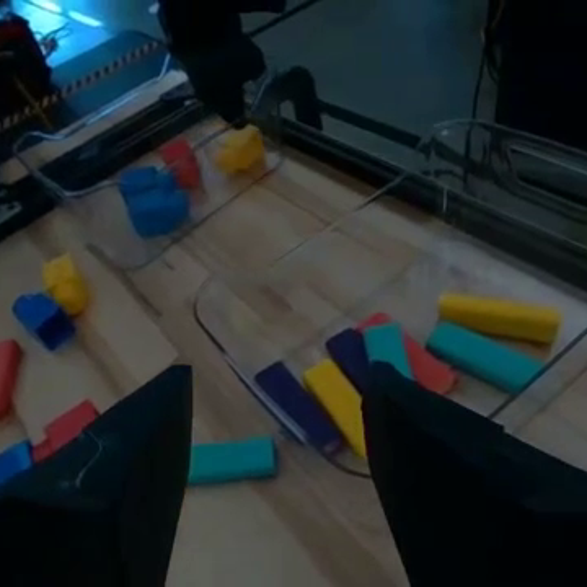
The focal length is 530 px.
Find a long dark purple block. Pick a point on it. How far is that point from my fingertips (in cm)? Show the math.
Where the fingertips would meet: at (281, 385), depth ≈ 10.9 cm
Long dark purple block: at (274, 380), depth ≈ 37.6 cm
Ahead = object depth - fingertip depth = 37.6 - 10.9 = 26.7 cm
Right of the fingertips ≈ 2.1 cm
Down from the fingertips ≈ 4.2 cm
Straight-line distance = √(ahead² + right² + down²) = √(26.7² + 2.1² + 4.2²) = 27.1 cm
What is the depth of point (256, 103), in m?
0.624
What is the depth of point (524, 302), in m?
0.389
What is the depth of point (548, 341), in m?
0.353
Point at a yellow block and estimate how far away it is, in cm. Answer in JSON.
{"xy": [491, 317], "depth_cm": 36.1}
